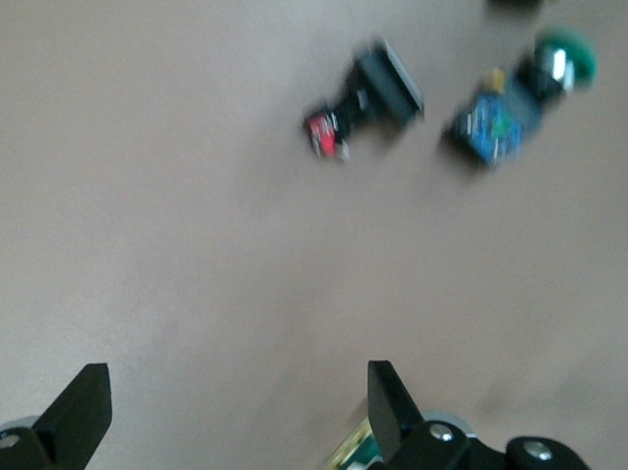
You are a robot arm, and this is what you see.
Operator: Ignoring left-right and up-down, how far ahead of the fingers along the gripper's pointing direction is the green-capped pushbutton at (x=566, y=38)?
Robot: Looks like 0.091 m.
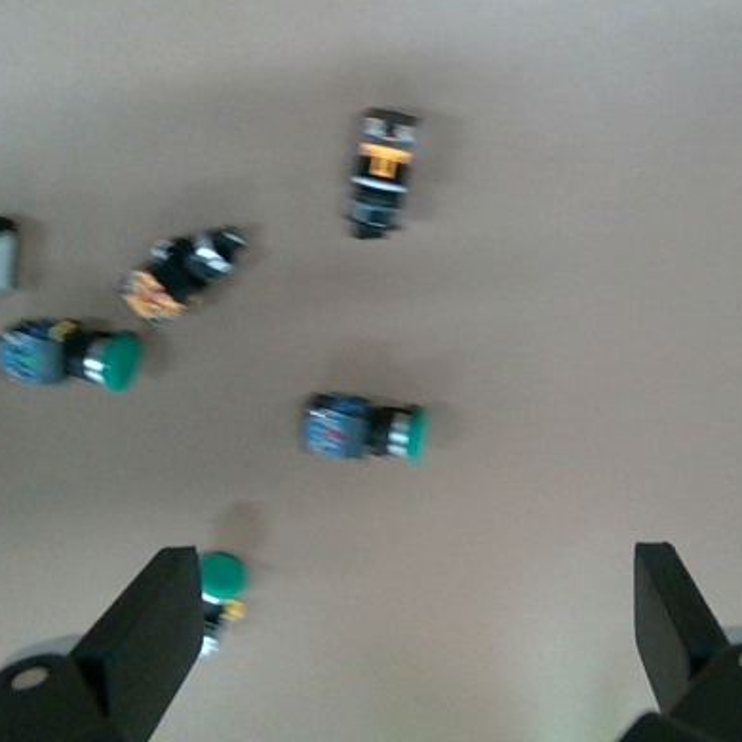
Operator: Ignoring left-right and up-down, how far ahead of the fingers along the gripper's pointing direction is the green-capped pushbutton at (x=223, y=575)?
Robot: Looks like 0.349 m.
